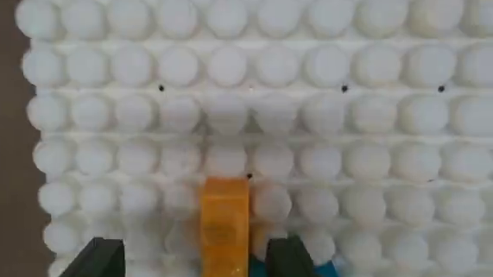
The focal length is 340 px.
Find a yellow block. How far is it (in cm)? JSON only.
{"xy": [225, 230], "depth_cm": 19.8}
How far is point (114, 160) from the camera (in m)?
0.24
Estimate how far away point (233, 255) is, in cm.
20.4
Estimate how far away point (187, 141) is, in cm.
22.9
